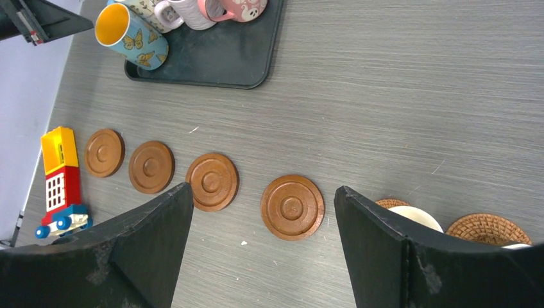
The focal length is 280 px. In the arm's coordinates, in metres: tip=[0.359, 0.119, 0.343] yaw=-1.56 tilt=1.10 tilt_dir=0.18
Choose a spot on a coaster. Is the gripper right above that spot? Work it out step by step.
Coaster: pixel (291, 200)
Going straight down, the gripper lands at: (326, 205)
Gap right in the image ≈ -0.058 m
Gap up in the image ≈ 0.010 m
Image right, in the arm's axes = (cos(yaw), sin(yaw)) = (cos(-1.56), sin(-1.56)) = (0.011, -1.000)
Image up, in the arm's axes = (-sin(yaw), cos(yaw)) = (1.000, 0.011)
Move = gap right × image right + gap up × image up = -0.058 × (0.011, -1.000) + 0.010 × (1.000, 0.011) = (0.009, 0.058) m
Goal = tip + move = (0.359, 0.119) + (0.009, 0.058) = (0.368, 0.177) m
Distance to move = √(0.009² + 0.058²) = 0.059 m
Lined up (within 0.02 m)? 0.059 ≥ 0.02, so no
